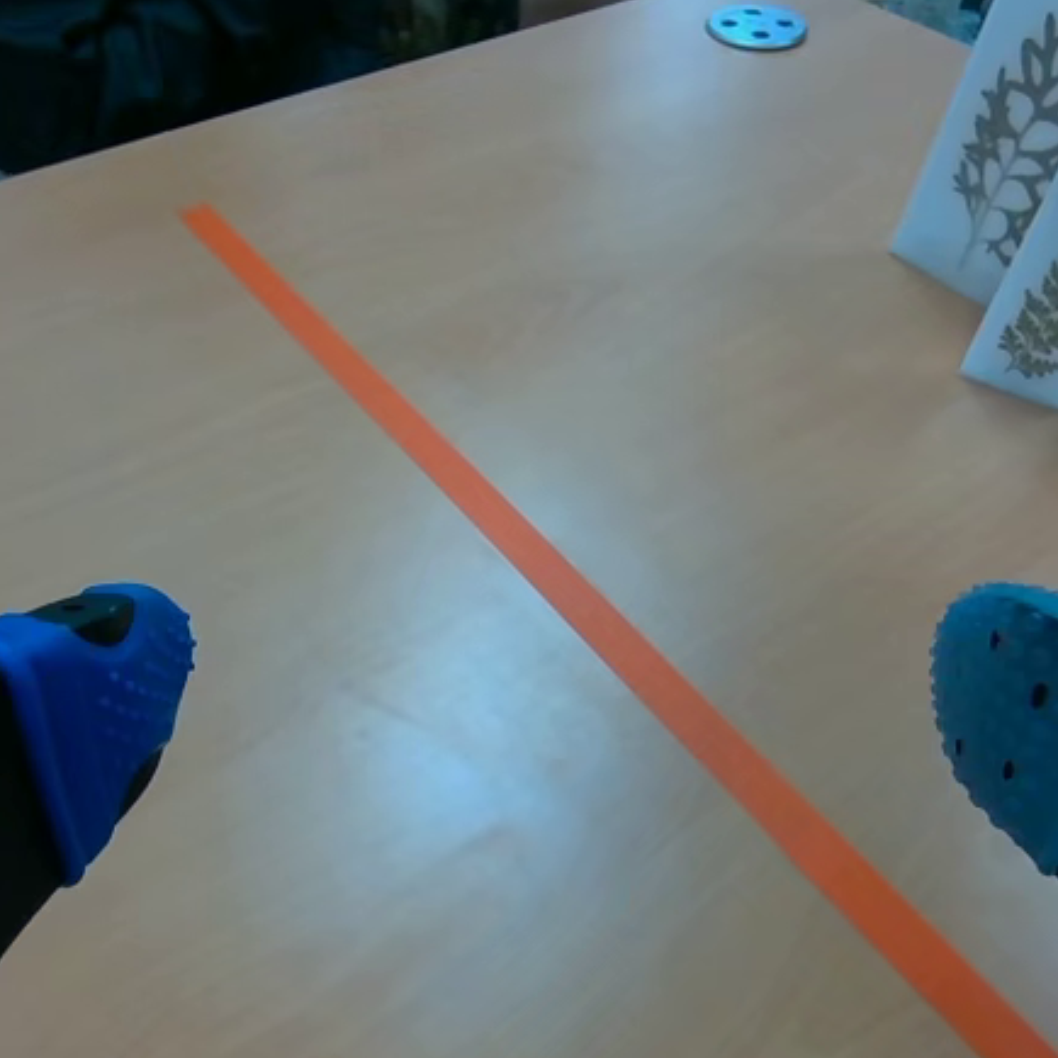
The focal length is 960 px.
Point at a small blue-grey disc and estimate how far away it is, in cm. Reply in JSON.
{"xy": [752, 25], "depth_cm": 72.8}
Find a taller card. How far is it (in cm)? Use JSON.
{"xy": [1027, 127], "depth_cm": 44.9}
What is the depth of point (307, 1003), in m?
0.281
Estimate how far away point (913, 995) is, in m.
0.285
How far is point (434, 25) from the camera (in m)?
0.937
